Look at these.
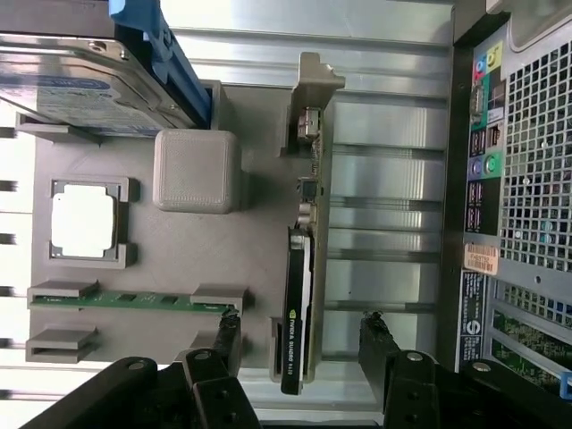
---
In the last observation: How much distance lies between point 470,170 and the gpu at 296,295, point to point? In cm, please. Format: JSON {"estimate_cm": 15.8}
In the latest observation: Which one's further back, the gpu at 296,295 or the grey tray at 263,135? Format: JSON {"estimate": "grey tray"}
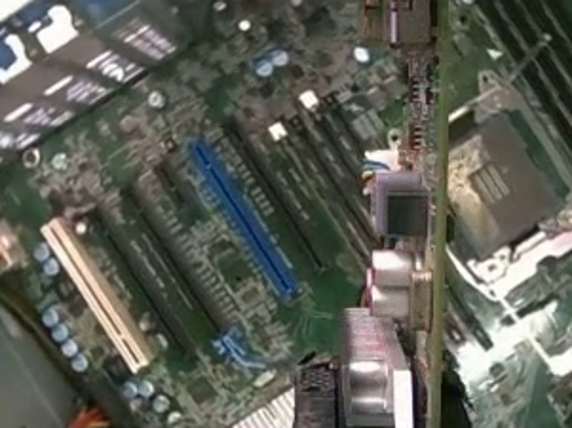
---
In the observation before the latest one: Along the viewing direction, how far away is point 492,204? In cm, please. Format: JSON {"estimate_cm": 22.2}
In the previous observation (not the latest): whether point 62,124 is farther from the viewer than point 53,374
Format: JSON {"estimate": false}
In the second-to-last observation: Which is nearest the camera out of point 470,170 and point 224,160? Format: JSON {"estimate": "point 224,160"}
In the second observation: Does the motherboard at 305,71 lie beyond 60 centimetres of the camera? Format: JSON {"estimate": false}
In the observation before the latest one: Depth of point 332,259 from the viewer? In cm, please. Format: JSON {"estimate_cm": 26.9}
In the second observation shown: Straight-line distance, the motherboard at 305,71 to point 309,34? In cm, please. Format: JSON {"estimate_cm": 1.9}
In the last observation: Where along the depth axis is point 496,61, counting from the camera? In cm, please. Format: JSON {"estimate_cm": 37.5}
